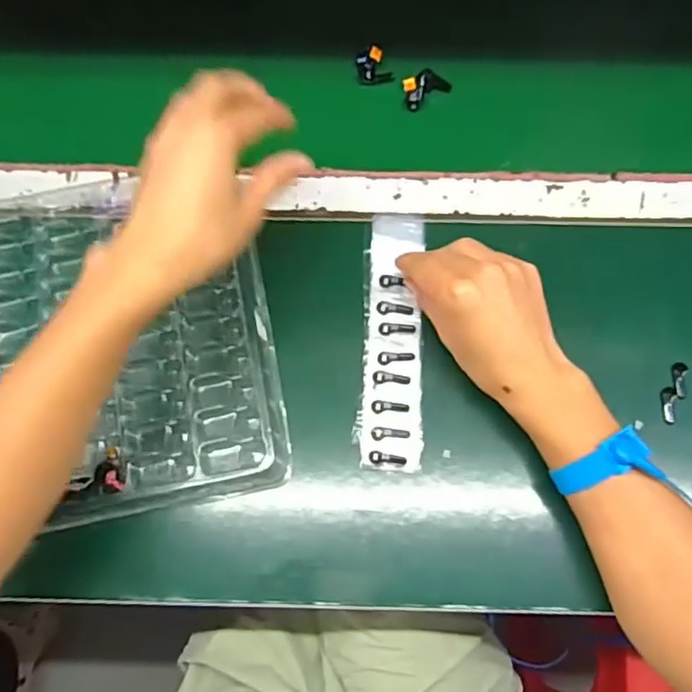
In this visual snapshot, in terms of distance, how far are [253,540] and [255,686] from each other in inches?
6.96

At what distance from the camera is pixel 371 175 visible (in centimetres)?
53.2

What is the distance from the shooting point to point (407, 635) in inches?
20.31

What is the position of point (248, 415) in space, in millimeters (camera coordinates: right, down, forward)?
(-70, 52, 459)

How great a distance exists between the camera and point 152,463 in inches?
17.50

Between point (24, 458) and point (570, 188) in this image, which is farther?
point (570, 188)

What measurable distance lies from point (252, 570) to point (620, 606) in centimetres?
24.5

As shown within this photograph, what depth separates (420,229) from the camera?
506 millimetres

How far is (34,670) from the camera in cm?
107.2

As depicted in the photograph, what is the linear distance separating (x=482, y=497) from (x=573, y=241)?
0.723 feet

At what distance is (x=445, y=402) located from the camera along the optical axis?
1.508 ft

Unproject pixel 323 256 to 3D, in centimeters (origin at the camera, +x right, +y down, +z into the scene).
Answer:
(-1.9, -8.2, 60.5)

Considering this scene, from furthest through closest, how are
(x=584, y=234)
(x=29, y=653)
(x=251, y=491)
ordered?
(x=29, y=653)
(x=584, y=234)
(x=251, y=491)

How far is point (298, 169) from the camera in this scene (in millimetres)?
436

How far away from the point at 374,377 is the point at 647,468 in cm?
19.4

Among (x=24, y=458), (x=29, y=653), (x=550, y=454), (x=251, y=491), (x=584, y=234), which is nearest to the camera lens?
(x=24, y=458)

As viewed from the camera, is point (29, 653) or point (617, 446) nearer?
point (617, 446)

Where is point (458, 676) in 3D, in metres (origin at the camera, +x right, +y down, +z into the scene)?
(0.098, 0.289, 0.518)

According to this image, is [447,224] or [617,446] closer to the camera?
[617,446]

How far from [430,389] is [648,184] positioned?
25.1cm

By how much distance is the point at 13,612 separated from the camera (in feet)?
3.514

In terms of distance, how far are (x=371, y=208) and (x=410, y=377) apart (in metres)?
0.149

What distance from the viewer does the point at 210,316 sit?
0.477m
